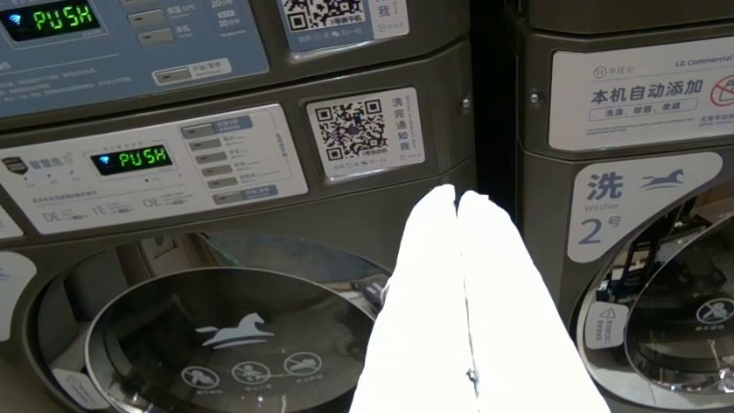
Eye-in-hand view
The scene depth at the spot at pixel (661, 89) is 512 millimeters.
Between the spot at pixel (703, 196) and the spot at pixel (66, 18), the lens is nearest to the spot at pixel (66, 18).
Looking through the camera, the spot at pixel (673, 155) is about 559 millimeters away.
Straight-line distance, the spot at pixel (170, 127) to the spot at pixel (401, 158): 212 millimeters.
The spot at pixel (170, 127) has a depth from the camera of 521 millimeters.
The range from the camera to the spot at pixel (4, 234) is 608 millimeters.
The spot at pixel (673, 155) and the spot at pixel (661, 89) sit about 82 millimeters from each other.
